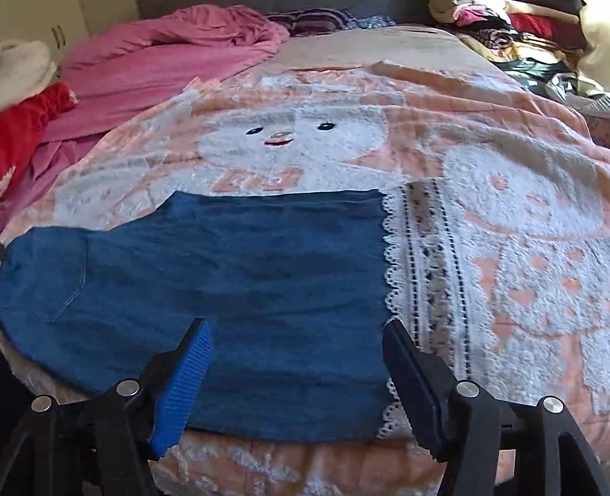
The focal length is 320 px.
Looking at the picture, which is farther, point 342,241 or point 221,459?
point 342,241

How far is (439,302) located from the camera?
18.7 cm

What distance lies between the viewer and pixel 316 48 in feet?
3.561

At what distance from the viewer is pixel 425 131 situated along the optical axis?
1.247 feet

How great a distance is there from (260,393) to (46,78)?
101.4 cm

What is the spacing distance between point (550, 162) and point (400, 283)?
262 mm

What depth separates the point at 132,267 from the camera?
27.7 cm

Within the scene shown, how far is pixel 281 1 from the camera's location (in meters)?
1.614

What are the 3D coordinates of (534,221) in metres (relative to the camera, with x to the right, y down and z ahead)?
(0.219, -0.025, 0.246)

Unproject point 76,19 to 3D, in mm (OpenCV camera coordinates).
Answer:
(-2056, -2078, 1745)

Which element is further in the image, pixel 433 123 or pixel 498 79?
pixel 498 79

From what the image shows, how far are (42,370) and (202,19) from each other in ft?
3.616

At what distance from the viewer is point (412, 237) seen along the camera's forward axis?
23.1cm

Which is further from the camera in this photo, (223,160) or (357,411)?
(223,160)

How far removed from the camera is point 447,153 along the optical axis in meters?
0.333

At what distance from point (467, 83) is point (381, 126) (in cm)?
24.1

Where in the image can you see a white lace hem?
(425, 267)

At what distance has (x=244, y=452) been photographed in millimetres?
175

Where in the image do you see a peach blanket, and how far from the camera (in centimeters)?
(534,216), 25.0 centimeters
